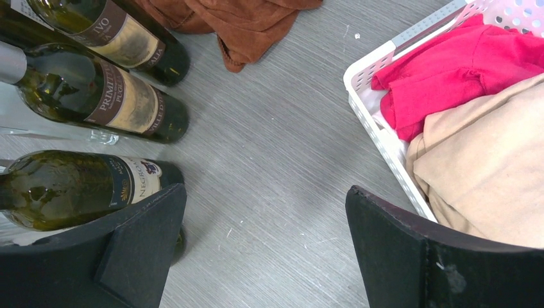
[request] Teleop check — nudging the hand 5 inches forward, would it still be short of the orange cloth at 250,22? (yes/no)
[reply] Yes.
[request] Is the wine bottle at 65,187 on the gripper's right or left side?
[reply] Hmm, left.
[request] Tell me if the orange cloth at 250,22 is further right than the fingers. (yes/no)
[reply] No.
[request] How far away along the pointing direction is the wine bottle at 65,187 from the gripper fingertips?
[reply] 2.0 inches ahead.
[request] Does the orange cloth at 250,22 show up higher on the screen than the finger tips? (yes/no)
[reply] Yes.
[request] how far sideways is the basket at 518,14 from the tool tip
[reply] 10.5 inches to the right, approximately.
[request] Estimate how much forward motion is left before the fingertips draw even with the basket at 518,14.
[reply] 8.6 inches along the approach axis.
